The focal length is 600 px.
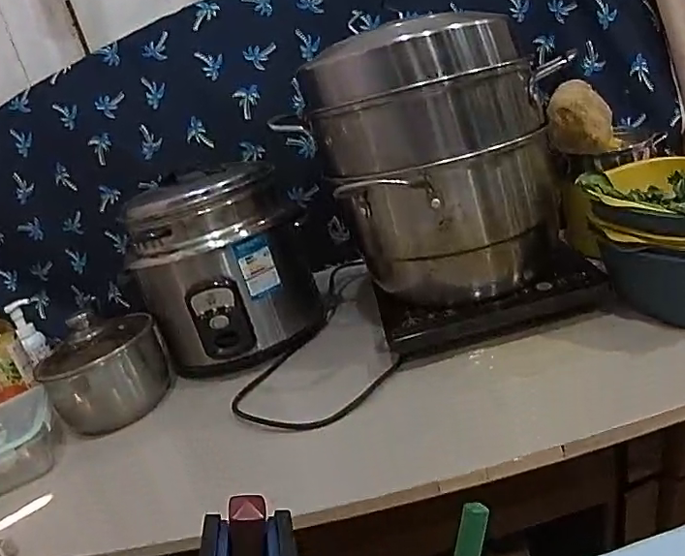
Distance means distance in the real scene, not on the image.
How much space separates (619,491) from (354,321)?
17.16 inches

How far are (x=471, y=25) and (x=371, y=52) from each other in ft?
0.365

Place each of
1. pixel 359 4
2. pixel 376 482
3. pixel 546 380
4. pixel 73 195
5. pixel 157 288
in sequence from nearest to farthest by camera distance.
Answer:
pixel 376 482 < pixel 546 380 < pixel 157 288 < pixel 359 4 < pixel 73 195

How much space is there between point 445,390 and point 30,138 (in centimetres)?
82.2

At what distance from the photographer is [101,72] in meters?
0.918

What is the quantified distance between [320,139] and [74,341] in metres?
0.421

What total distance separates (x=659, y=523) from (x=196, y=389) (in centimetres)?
66.4

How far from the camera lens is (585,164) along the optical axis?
761 mm

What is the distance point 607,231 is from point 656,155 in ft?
0.845

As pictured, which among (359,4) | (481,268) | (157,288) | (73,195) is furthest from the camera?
(73,195)

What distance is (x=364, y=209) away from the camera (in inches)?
26.87

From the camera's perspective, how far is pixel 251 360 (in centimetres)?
78.9

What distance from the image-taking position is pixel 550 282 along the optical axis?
68.8cm

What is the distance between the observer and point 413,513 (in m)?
0.590

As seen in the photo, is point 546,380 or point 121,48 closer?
point 546,380

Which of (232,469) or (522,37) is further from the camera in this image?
(522,37)

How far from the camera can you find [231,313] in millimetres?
759

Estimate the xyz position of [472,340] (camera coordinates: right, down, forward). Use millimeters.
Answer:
(154, 70, 697)

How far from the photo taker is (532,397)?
56.2 centimetres

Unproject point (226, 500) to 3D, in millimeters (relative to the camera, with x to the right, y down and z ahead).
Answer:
(-109, 211, 538)

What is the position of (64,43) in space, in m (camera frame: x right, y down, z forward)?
(-0.501, -0.471, 0.999)

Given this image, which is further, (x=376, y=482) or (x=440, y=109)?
(x=440, y=109)

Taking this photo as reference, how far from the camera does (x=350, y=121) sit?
25.57 inches
